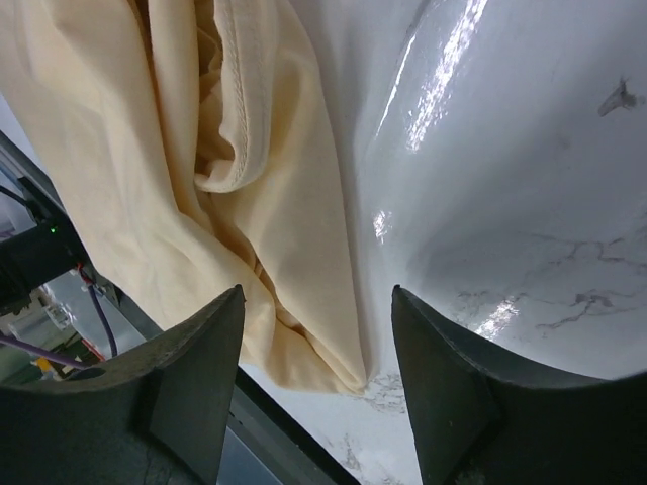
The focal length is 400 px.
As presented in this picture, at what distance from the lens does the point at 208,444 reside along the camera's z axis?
10.5cm

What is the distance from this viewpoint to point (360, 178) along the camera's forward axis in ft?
0.478

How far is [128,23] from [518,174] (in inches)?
4.87

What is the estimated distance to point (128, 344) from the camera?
22.18 inches

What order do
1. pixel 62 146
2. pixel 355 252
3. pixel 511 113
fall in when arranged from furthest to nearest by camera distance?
pixel 62 146, pixel 355 252, pixel 511 113

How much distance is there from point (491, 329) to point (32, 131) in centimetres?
29.1

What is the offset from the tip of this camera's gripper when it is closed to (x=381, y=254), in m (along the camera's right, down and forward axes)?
(0.026, -0.017, 0.009)

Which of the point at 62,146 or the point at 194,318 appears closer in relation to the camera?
the point at 194,318

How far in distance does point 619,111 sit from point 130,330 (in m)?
0.549

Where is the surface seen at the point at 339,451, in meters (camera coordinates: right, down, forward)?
(0.013, 0.153, 0.290)

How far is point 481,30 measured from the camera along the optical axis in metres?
0.097

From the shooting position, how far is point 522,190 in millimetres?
110

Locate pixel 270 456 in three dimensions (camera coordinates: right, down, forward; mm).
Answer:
(-52, 215, 397)

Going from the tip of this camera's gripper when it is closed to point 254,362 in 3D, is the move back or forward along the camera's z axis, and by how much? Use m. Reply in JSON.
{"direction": "forward", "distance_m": 0.063}

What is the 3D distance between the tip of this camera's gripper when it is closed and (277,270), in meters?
0.020

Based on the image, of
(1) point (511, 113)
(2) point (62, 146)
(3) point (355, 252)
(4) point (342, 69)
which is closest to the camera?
(1) point (511, 113)

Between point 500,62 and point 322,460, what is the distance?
32.6 cm

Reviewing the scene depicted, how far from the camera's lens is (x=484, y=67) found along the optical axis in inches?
3.97

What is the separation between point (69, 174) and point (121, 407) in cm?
25.6

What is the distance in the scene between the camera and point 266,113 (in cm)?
11.5

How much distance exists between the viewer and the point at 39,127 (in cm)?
24.7

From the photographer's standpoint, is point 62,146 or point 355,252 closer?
point 355,252

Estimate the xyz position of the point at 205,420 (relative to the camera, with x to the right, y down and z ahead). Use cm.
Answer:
(-3.0, 4.6, 10.2)

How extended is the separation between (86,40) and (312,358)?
16.0 cm

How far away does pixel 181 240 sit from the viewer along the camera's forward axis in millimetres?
149

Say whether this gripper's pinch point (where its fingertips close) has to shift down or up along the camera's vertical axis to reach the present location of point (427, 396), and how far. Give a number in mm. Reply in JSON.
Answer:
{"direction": "down", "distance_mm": 19}

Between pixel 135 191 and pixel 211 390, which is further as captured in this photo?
pixel 135 191
